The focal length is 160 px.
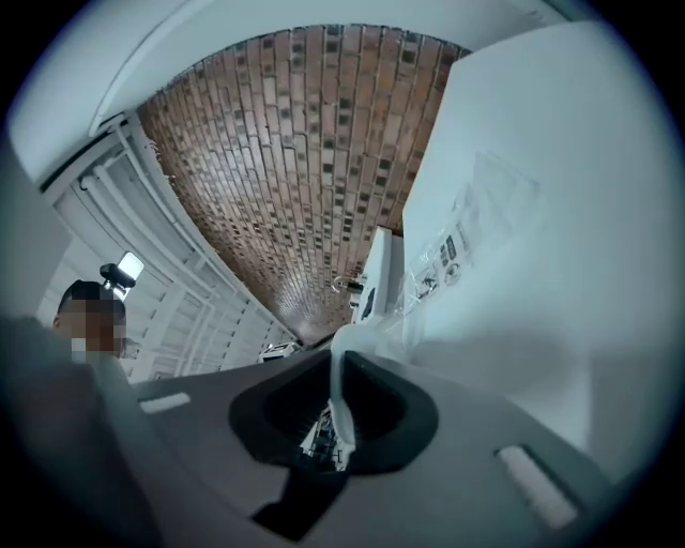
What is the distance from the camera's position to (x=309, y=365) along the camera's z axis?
3.31 inches

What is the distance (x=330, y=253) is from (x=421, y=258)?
83.2cm

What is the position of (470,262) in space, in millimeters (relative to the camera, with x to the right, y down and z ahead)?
(187, -13, 198)

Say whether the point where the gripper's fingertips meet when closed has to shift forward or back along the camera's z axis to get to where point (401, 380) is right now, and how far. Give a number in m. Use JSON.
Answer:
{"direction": "back", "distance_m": 0.039}

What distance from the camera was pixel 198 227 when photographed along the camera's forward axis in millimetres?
1239

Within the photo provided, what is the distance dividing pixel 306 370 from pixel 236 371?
0.036m

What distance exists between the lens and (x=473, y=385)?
0.128 meters

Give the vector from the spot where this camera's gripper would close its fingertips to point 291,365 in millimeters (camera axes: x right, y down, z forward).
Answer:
(-20, -3, -29)

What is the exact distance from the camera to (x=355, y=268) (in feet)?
4.083

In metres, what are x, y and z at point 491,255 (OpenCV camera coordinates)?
(0.186, -0.021, 0.157)

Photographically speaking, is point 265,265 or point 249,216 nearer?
point 249,216

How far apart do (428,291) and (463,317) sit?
12.7cm

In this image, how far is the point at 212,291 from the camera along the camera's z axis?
193.2 centimetres

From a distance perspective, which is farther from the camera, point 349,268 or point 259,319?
point 259,319

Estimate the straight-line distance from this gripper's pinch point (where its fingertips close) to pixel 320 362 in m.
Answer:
0.014

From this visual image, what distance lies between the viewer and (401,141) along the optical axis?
1.604 feet

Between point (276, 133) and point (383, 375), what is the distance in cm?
85.1

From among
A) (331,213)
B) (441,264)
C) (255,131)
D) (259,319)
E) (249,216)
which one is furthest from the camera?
(259,319)

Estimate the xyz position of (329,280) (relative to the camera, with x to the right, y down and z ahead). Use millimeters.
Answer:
(-117, 86, 1526)

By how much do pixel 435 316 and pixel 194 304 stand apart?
102.79 inches

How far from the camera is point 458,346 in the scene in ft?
0.586

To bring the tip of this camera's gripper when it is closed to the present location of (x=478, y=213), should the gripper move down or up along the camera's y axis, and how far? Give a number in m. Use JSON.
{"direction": "up", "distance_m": 0.140}

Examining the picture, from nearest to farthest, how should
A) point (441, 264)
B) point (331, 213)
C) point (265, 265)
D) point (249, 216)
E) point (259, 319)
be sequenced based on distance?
point (441, 264) → point (331, 213) → point (249, 216) → point (265, 265) → point (259, 319)

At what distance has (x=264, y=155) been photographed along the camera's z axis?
63.2 cm

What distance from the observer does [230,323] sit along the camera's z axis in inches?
102.59

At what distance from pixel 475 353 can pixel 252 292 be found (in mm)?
2866
